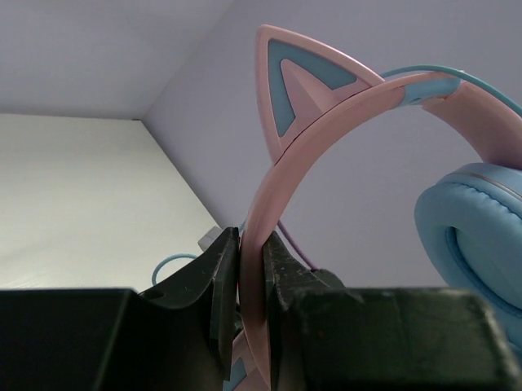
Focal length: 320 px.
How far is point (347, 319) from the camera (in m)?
0.032
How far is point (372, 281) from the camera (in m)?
0.734
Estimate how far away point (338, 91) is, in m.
0.121
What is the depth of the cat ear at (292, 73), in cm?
12.1
